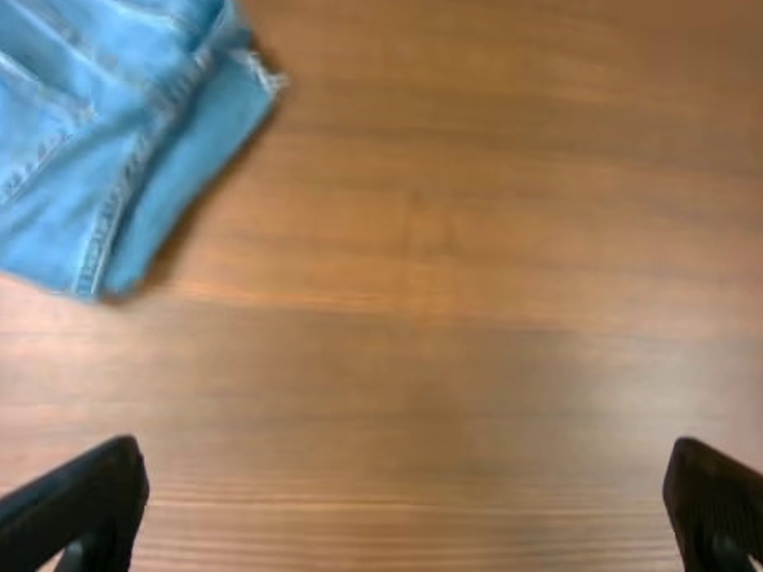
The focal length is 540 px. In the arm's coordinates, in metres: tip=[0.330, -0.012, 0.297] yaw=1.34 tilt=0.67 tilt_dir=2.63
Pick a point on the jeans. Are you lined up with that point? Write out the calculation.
Jeans: at (75, 85)
Spot straight below the gripper: (320, 393)
Offset right in the picture: about -0.166 m
Offset up in the picture: about 0.195 m
Picture right, in the arm's axes = (cos(yaw), sin(yaw)) = (cos(1.34), sin(1.34)) = (0.229, 0.973)
Picture up, in the arm's axes = (-sin(yaw), cos(yaw)) = (-0.973, 0.229)
Move = offset right * picture right + offset up * picture up = -0.166 * (0.229, 0.973) + 0.195 * (-0.973, 0.229) = (-0.228, -0.117) m
New position = tip + move = (0.330, -0.012) + (-0.228, -0.117) = (0.102, -0.129) m
Length of the move = sqrt((-0.228)^2 + (-0.117)^2) = 0.256 m
Lined up (within 0.02 m)? 0.256 >= 0.02, so no
